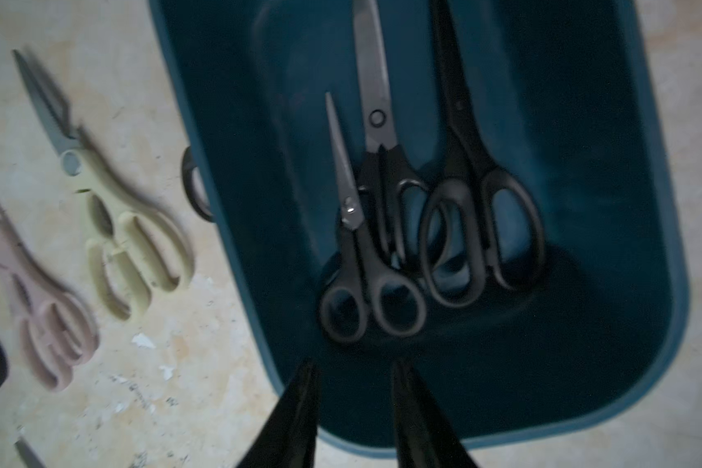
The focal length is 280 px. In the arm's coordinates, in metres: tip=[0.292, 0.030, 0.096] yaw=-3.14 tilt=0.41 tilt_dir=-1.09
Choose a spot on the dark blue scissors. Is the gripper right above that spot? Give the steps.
Dark blue scissors: pixel (470, 186)
Going straight down, the gripper lands at: (362, 298)
Offset right in the picture ~ 0.058 m
Offset up in the picture ~ 0.061 m
Picture right, in the arm's axes = (cos(yaw), sin(yaw)) = (cos(-3.14), sin(-3.14)) = (-1.000, -0.002)
Picture up, in the arm's axes = (-sin(yaw), cos(yaw)) = (0.002, -1.000)
Move = offset right * picture right + offset up * picture up = 0.058 * (-1.000, -0.002) + 0.061 * (0.002, -1.000) = (-0.058, -0.061) m
Goal = tip + move = (0.292, 0.030) + (-0.058, -0.061) = (0.234, -0.031) m
Distance to move = sqrt((-0.058)**2 + (-0.061)**2) = 0.084 m
Lined up (within 0.02 m)? 0.084 >= 0.02, so no
